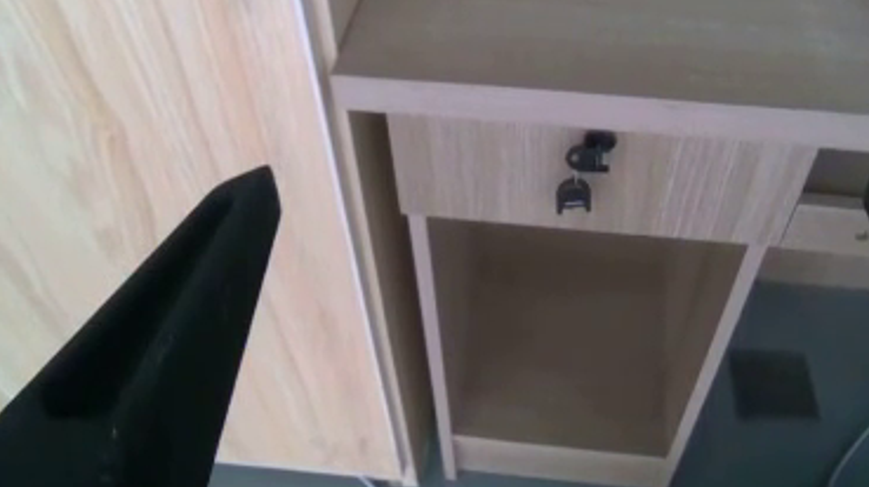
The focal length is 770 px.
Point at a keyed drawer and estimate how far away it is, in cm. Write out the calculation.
Position in the image: (681, 187)
Edges: (397, 166), (797, 196)
Apparent size = sqrt((797 - 397)^2 + (196 - 166)^2) = 401 px
True size: about 29.1 cm
Depth = focal length * true size / apparent size = 770 * 29.1 / 401 = 55.9 cm
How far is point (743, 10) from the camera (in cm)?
54.3
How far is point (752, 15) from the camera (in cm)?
53.9
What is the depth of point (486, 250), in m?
1.134
